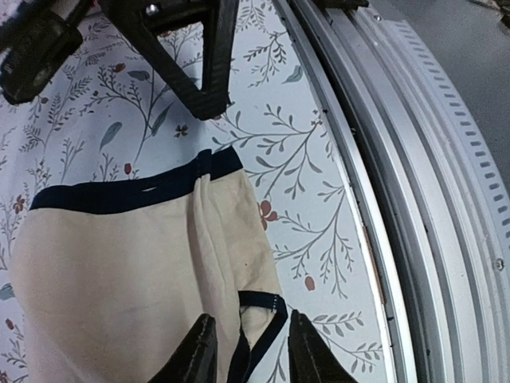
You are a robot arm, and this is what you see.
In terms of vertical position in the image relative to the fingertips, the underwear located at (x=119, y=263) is further up.
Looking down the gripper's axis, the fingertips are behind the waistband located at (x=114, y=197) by 7.4 centimetres.
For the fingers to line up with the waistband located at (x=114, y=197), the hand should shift 8.6 centimetres left.
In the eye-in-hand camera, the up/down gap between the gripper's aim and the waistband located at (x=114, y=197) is 1.6 centimetres up.
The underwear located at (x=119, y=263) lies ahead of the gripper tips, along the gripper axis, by 4.6 centimetres.
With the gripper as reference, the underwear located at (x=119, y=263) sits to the left.
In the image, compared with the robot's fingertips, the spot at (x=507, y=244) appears higher.
